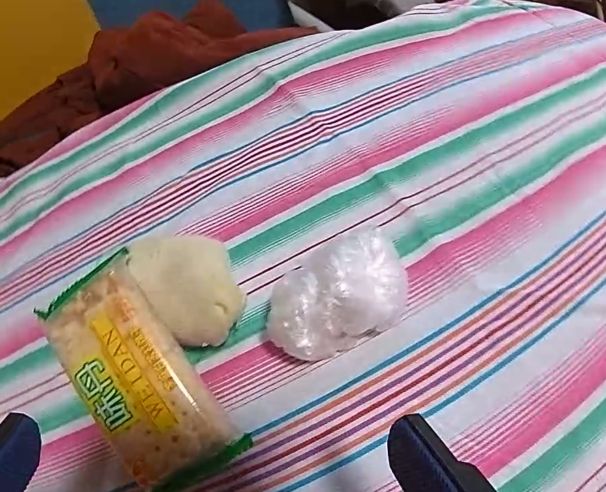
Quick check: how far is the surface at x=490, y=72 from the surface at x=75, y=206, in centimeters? Estimated: 35.5 centimeters.
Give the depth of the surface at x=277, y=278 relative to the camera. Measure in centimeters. Around 22.3 centimeters.
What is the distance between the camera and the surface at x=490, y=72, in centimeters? I'd say 31.1 centimeters.
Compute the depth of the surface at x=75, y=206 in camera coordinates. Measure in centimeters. Roughly 28.3 centimeters.
